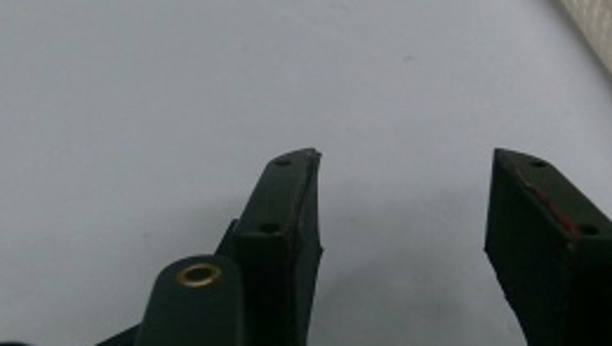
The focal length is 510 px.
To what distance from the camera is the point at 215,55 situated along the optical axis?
0.534ft

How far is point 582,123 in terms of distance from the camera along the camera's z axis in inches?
5.60

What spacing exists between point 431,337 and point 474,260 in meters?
0.022

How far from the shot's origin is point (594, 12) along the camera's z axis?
0.513 feet

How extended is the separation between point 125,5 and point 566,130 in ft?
0.485

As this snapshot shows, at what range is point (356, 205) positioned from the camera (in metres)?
0.130

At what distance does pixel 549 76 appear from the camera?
6.00 inches

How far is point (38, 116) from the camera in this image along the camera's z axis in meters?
0.154

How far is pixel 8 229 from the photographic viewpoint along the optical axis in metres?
0.133

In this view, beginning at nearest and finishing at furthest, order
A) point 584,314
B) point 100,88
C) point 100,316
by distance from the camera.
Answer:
point 584,314 → point 100,316 → point 100,88

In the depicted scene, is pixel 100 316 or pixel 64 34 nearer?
pixel 100 316

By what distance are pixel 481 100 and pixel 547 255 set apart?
83mm

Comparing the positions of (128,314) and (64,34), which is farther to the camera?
(64,34)

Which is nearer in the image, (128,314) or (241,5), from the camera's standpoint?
(128,314)

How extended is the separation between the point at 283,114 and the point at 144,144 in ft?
0.128

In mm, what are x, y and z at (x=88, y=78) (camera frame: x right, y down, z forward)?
(-65, -29, 161)

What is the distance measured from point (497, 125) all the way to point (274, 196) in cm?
8.5

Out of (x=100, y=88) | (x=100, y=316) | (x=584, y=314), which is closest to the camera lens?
(x=584, y=314)

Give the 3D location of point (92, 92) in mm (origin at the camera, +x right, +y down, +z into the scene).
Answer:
(-63, -24, 157)

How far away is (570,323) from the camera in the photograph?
2.81 inches

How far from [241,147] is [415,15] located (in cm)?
7.6

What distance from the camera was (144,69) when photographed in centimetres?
16.1

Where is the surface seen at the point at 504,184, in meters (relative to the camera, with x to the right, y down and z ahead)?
(0.036, 0.002, 0.090)
